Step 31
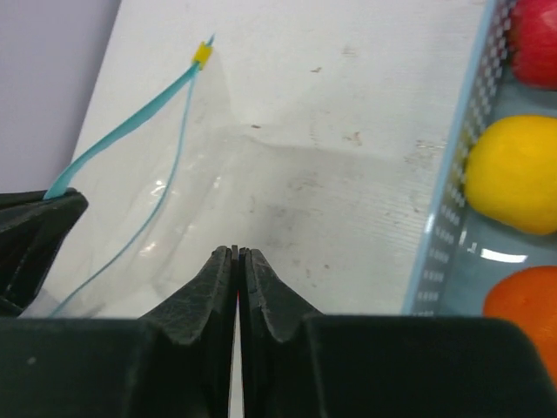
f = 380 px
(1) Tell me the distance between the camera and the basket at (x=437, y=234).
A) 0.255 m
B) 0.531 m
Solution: A
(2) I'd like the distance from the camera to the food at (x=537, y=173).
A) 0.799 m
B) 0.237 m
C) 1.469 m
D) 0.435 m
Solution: B
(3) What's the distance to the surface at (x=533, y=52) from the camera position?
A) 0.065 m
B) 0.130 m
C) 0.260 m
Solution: C
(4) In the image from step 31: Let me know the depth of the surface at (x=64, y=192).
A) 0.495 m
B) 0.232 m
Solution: B
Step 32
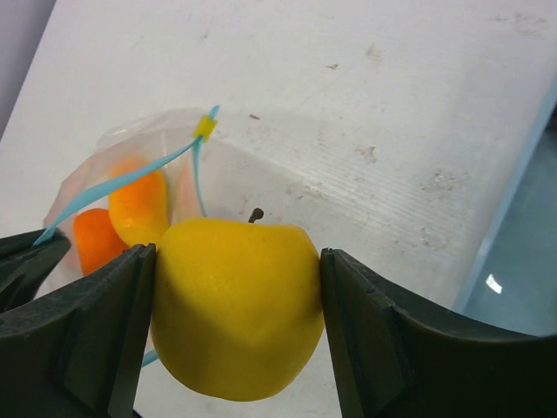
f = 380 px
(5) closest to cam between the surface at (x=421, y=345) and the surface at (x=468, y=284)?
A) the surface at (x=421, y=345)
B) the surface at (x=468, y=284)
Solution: A
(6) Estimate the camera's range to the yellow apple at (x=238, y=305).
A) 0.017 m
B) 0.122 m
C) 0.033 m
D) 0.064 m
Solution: B
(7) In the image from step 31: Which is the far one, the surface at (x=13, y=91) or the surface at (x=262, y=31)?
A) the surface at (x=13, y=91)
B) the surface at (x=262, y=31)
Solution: A
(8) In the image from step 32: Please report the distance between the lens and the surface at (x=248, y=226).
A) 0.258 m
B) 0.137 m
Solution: B
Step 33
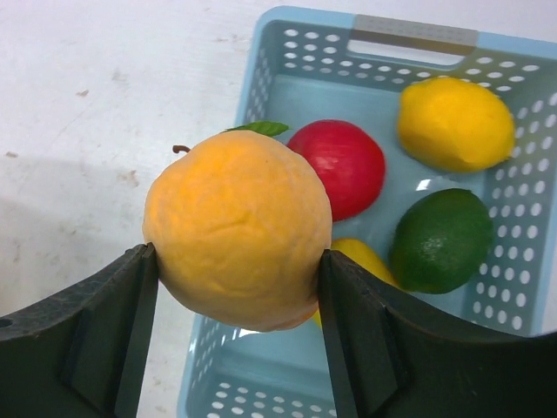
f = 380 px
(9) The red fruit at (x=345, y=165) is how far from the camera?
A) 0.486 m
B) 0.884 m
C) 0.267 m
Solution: C
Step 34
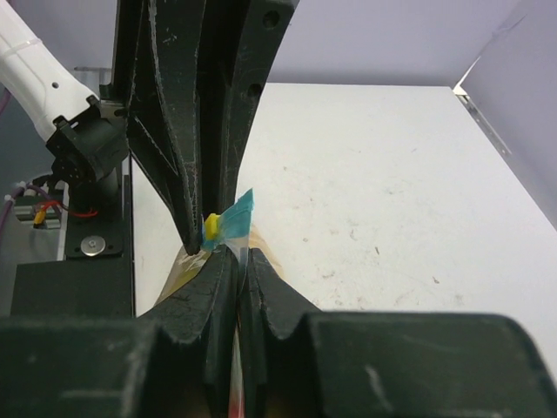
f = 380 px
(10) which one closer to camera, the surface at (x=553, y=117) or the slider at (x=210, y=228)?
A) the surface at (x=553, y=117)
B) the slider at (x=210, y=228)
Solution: B
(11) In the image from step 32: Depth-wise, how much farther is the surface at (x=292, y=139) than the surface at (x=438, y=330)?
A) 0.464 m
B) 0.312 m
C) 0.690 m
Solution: B
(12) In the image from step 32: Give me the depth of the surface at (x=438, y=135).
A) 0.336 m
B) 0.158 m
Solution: A
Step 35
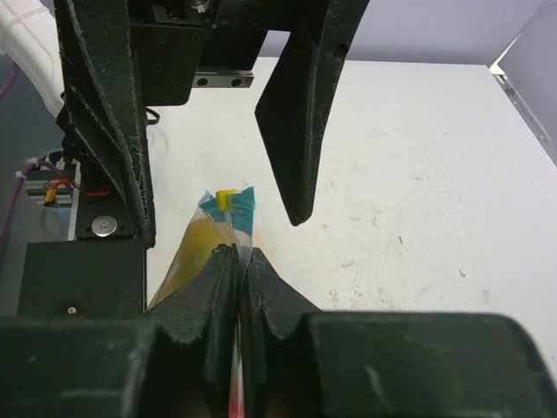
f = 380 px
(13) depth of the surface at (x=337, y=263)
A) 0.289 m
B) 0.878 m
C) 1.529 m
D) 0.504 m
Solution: D
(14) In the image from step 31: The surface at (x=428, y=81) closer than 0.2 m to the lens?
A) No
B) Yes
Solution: A
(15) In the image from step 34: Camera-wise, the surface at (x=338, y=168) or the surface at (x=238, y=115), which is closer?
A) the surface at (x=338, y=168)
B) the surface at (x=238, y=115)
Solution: B
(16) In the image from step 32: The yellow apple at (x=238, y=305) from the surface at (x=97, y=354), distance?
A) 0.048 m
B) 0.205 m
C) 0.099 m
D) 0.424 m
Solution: A
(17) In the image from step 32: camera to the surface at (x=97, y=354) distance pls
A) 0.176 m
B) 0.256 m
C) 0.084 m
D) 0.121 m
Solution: C
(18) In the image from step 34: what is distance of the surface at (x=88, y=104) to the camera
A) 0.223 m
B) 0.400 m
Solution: B
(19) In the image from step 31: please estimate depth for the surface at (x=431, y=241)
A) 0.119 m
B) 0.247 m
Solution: B
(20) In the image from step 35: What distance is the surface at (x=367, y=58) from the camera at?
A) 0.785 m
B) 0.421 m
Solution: A
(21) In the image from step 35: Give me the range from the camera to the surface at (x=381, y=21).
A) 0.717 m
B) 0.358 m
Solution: A
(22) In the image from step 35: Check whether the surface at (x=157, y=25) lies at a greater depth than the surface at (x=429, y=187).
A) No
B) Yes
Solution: A
